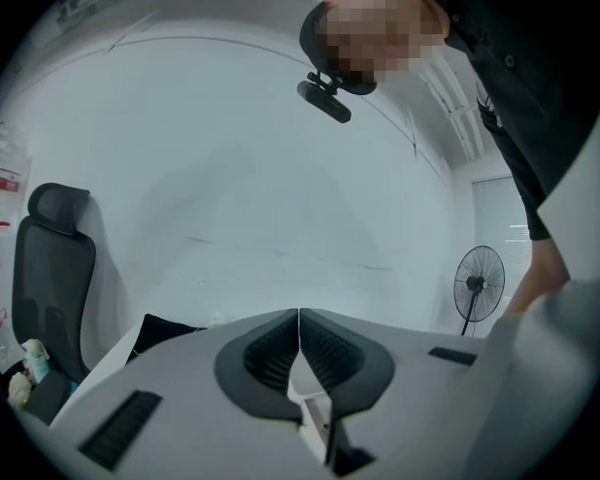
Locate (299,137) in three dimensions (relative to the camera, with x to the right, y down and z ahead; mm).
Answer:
(0, -420, 527)

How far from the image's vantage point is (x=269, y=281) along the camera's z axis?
49.6 cm

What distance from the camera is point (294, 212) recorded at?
1.743 feet

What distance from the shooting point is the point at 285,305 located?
1.703ft

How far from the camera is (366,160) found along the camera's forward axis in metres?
0.684

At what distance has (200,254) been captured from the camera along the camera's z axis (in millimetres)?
406

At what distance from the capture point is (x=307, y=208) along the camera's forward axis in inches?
21.73

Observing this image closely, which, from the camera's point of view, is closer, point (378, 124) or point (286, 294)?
point (286, 294)

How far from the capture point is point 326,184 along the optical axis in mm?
585

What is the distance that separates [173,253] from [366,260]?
0.794 m

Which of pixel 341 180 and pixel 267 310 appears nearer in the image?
pixel 267 310

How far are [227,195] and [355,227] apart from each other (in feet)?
1.793

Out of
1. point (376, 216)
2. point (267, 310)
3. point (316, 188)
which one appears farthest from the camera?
point (376, 216)

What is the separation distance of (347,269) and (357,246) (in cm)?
12.2

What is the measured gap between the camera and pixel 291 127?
51.2 cm

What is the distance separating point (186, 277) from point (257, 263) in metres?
0.237

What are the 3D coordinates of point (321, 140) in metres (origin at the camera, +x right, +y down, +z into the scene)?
(0.098, -0.440, 0.570)

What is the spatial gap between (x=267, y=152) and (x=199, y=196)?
0.284 meters

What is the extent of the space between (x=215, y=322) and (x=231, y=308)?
77 millimetres

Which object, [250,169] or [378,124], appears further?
[378,124]

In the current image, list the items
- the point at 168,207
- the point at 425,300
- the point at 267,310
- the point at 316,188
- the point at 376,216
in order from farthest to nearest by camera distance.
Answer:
the point at 425,300 → the point at 376,216 → the point at 316,188 → the point at 267,310 → the point at 168,207

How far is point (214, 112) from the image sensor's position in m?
0.387

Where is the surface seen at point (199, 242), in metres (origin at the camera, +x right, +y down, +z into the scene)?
(-0.314, 0.008, 0.405)
